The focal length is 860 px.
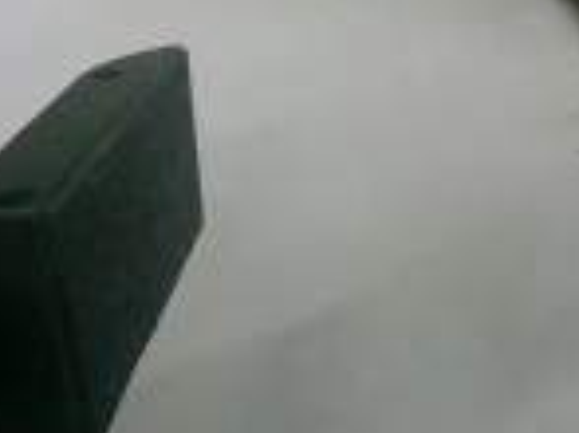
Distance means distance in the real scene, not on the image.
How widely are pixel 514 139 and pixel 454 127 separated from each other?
0.010 meters

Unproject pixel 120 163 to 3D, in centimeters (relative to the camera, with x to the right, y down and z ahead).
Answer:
(-1.5, -0.5, 8.4)

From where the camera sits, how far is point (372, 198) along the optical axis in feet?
0.444

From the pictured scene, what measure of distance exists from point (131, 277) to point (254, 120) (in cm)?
6.0

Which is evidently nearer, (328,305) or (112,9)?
(328,305)

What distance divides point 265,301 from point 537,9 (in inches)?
3.13

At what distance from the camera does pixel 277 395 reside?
0.390ft

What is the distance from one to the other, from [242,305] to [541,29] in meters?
0.078

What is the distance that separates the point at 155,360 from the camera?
0.122 meters

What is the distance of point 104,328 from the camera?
8.2 centimetres

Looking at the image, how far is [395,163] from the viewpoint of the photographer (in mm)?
139

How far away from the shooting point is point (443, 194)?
0.445 ft

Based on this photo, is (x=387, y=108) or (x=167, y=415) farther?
(x=387, y=108)

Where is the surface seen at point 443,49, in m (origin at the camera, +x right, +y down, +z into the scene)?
(0.028, -0.031, 0.152)

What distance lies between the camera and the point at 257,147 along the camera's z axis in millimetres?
140

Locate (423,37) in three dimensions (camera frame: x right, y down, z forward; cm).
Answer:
(2.5, -3.3, 15.4)

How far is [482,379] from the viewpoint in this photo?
12.0 centimetres

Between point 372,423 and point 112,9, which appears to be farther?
point 112,9

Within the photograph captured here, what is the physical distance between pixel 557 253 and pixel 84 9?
92mm

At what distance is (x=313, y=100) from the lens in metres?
0.145
